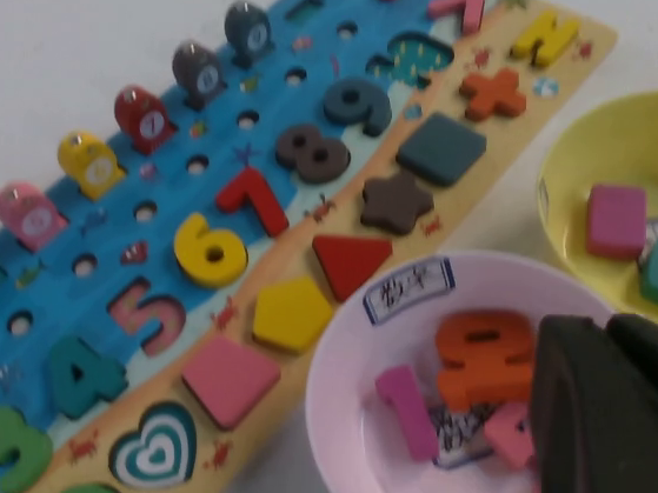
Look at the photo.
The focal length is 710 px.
Question: How wide should I open the fingers to get around the paler pink trapezoid?
Answer: 30 millimeters

Question: Which one's further back, the yellow bowl at (572, 164) or the pink bowl at (337, 400)?
Answer: the yellow bowl

Question: Depth reading at the paler pink trapezoid?
Answer: 293 millimeters

Question: Distance of the pink bowl at (337, 400) relative to the paler pink trapezoid at (228, 378)?
Answer: 52 millimeters

